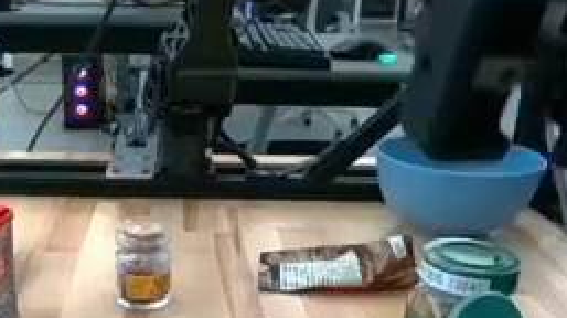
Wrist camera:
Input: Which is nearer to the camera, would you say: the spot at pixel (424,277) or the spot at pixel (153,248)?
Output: spot at pixel (424,277)
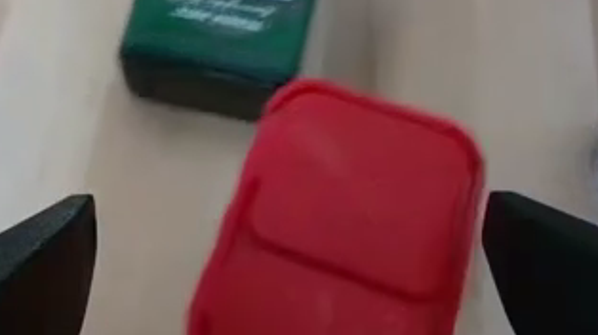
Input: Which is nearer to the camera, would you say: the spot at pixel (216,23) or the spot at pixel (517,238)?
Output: spot at pixel (517,238)
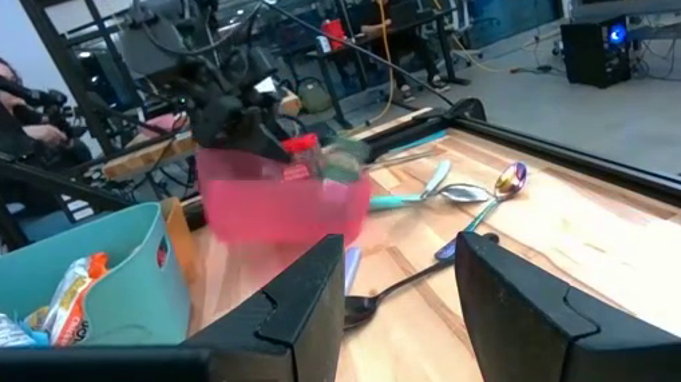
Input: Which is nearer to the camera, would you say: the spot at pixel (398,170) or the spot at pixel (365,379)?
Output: spot at pixel (365,379)
